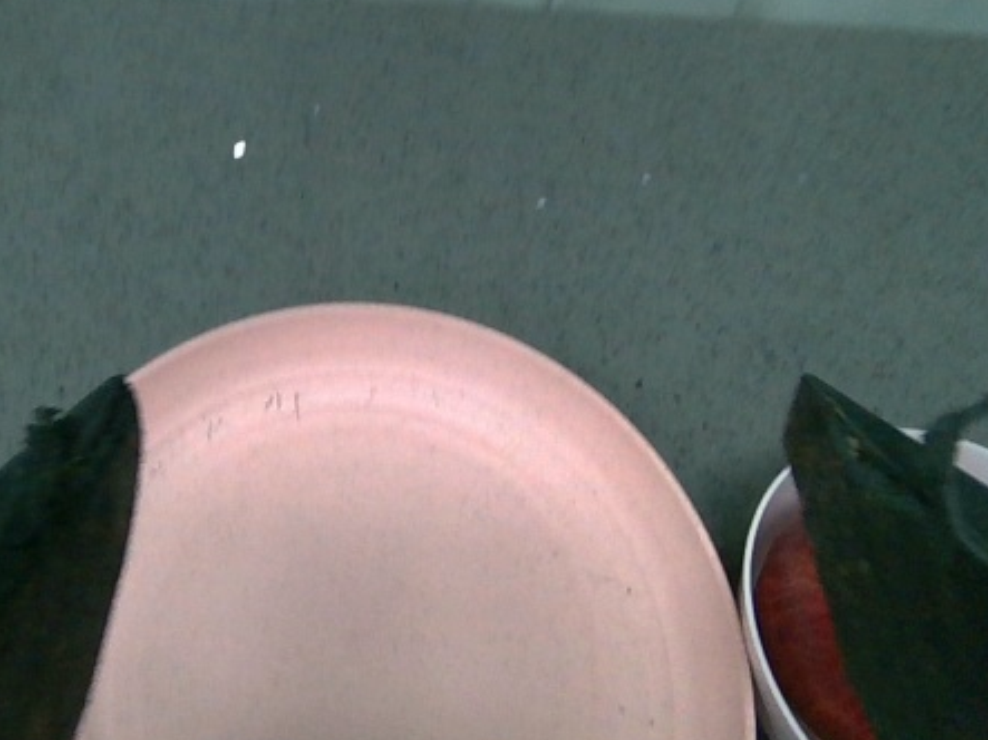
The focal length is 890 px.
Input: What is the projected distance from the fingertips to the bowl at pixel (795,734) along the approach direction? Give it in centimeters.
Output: 5.7
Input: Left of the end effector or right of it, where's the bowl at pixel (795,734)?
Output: right
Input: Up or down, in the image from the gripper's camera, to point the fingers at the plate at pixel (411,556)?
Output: down
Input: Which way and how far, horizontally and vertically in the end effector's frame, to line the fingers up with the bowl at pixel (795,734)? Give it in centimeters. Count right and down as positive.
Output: [10.2, 15.9]
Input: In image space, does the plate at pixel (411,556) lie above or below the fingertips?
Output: below
